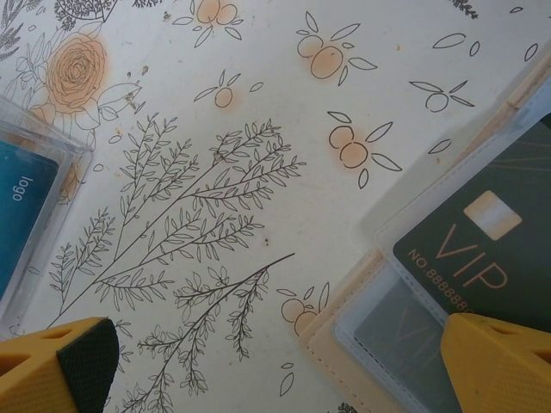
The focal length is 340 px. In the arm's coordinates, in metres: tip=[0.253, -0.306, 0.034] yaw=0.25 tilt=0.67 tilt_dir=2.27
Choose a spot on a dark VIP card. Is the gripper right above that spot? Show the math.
Dark VIP card: pixel (482, 249)
Where the gripper would land: (304, 316)
Offset right in the image ≈ 0.054 m
Offset up in the image ≈ 0.022 m
Image right, in the arm's axes = (cos(yaw), sin(yaw)) = (cos(0.25), sin(0.25)) = (0.969, 0.247)
Image up, in the arm's axes = (-sin(yaw), cos(yaw)) = (-0.247, 0.969)
Move = offset right * image right + offset up * image up = 0.054 * (0.969, 0.247) + 0.022 * (-0.247, 0.969) = (0.047, 0.035) m
Goal = tip + move = (0.253, -0.306) + (0.047, 0.035) = (0.300, -0.271) m
Distance to move = sqrt(0.047^2 + 0.035^2) = 0.059 m
Lined up (within 0.02 m)? 0.059 >= 0.02, so no
